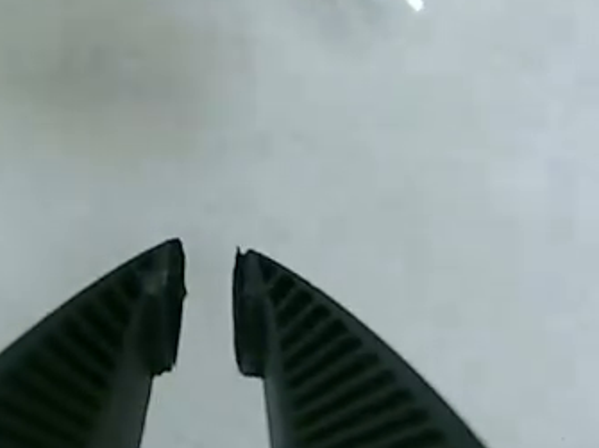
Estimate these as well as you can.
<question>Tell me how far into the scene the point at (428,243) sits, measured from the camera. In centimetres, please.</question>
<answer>17.1 centimetres.</answer>
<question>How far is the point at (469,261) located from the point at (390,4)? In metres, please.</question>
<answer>0.059 metres.</answer>
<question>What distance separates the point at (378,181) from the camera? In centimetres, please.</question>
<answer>16.3 centimetres.</answer>
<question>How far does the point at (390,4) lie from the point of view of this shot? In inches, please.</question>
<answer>5.6 inches.</answer>
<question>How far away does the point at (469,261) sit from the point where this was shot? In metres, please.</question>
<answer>0.173 metres.</answer>
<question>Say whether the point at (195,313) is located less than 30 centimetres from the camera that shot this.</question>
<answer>Yes.</answer>
